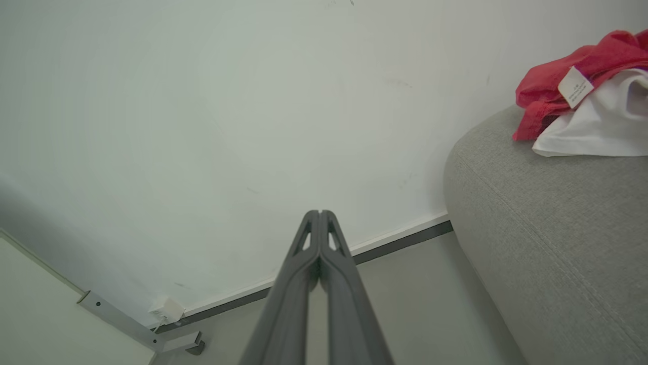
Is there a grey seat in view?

yes

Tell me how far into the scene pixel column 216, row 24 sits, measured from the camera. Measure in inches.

roughly 17.8 inches

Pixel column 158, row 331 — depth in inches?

roughly 40.4 inches

